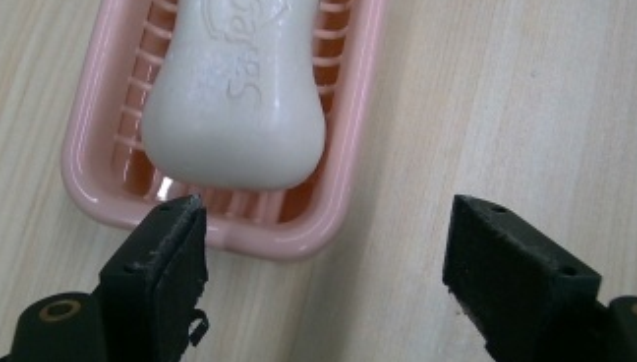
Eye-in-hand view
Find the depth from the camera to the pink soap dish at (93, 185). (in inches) The pink soap dish at (93, 185) appears at a camera distance of 5 in.
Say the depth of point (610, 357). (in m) From where the picture was taken, point (610, 357) is about 0.06 m away.
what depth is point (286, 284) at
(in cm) Seen from the camera, point (286, 284) lies at a depth of 15 cm.
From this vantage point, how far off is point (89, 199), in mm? Point (89, 199) lies at roughly 118 mm from the camera.
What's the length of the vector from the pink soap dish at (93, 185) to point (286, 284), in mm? The 3D distance between the pink soap dish at (93, 185) and point (286, 284) comes to 70 mm.
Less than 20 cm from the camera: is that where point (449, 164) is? yes
